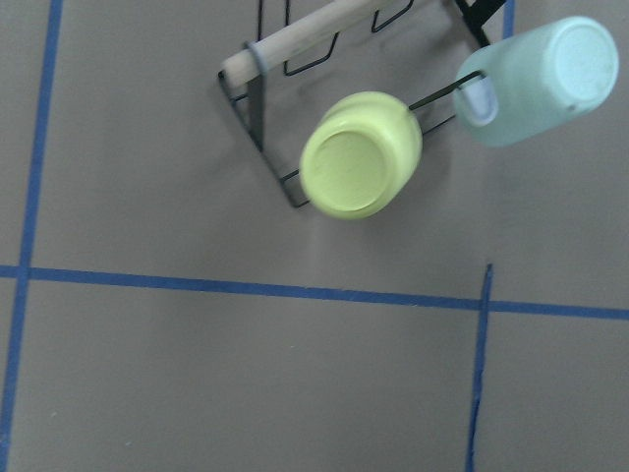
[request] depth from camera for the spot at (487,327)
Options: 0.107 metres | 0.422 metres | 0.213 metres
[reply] 0.422 metres
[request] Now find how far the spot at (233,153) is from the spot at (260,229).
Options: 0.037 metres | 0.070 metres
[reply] 0.070 metres
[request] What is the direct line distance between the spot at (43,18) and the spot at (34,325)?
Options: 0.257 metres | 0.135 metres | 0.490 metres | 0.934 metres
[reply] 0.257 metres
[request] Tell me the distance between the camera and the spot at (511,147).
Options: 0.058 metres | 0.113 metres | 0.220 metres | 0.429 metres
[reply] 0.429 metres
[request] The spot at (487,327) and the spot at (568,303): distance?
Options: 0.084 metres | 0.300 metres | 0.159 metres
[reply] 0.084 metres
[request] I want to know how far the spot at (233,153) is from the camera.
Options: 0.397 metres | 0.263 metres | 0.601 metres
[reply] 0.397 metres
